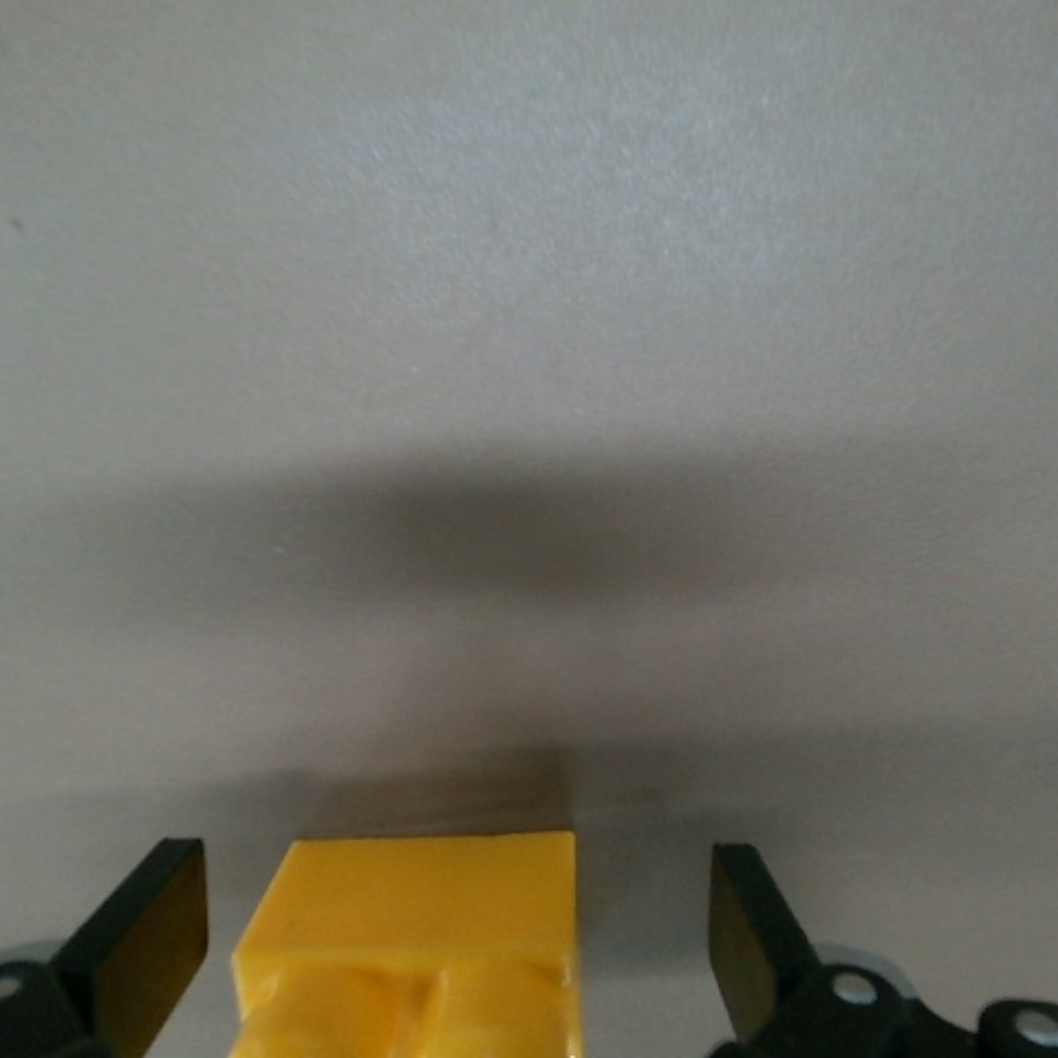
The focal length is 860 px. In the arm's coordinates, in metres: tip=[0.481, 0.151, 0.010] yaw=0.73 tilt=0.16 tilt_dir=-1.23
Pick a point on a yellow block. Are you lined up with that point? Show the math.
Yellow block: pixel (417, 937)
Where the gripper would land: (473, 807)
Gap right in the picture ≈ -0.007 m
Gap up in the picture ≈ -0.010 m
Picture right, in the arm's axes = (cos(yaw), sin(yaw)) = (cos(0.73), sin(0.73)) = (0.745, 0.667)
Picture up, in the arm's axes = (-sin(yaw), cos(yaw)) = (-0.667, 0.745)
Move = gap right · picture right + gap up · picture up = -0.007 · (0.745, 0.667) + (-0.010) · (-0.667, 0.745) = (0.001, -0.012) m
Target = tip + move = (0.481, 0.151) + (0.001, -0.012) = (0.482, 0.139) m
Length of the move = √(0.001² + (-0.012)²) = 0.012 m
Lined up (within 0.02 m)? 0.012 < 0.02, so yes
